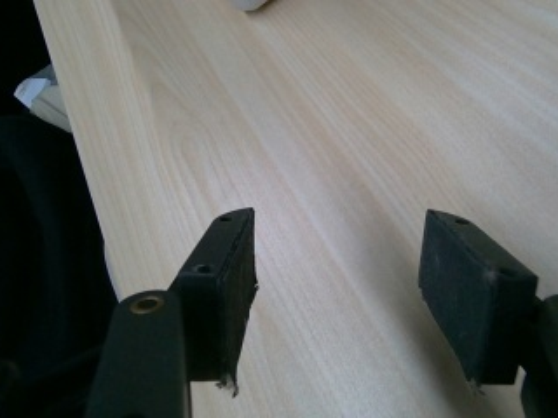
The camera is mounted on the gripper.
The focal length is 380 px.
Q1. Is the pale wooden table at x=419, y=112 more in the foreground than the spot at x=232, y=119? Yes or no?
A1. yes

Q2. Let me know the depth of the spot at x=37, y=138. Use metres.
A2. approx. 0.327 m

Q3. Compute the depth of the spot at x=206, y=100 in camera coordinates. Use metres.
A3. approx. 0.210 m

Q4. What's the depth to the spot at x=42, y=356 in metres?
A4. approx. 0.272 m

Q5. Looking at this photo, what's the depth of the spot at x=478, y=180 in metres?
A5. approx. 0.134 m

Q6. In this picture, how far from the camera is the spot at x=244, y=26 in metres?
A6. approx. 0.212 m

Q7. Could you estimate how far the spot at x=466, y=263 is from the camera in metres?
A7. approx. 0.076 m

